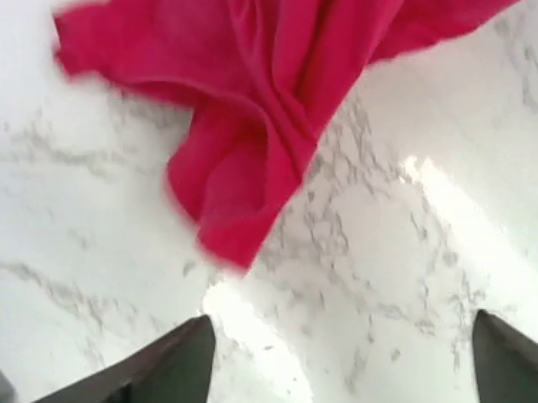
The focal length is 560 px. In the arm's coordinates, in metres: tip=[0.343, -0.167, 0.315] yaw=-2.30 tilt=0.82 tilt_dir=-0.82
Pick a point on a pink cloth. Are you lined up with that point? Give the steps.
Pink cloth: at (254, 23)
Going straight down, the gripper lands at: (307, 255)
Gap right in the picture: about -0.036 m
Gap up in the picture: about 0.158 m
Picture right, in the arm's axes = (cos(yaw), sin(yaw)) = (cos(-2.30), sin(-2.30)) = (-0.666, -0.746)
Picture up, in the arm's axes = (-sin(yaw), cos(yaw)) = (0.746, -0.666)
Move = gap right * picture right + gap up * picture up = -0.036 * (-0.666, -0.746) + 0.158 * (0.746, -0.666) = (0.142, -0.078) m
New position = tip + move = (0.343, -0.167) + (0.142, -0.078) = (0.485, -0.245) m
Distance to move = sqrt(0.142^2 + (-0.078)^2) = 0.162 m
Lined up (within 0.02 m)? 0.162 >= 0.02, so no
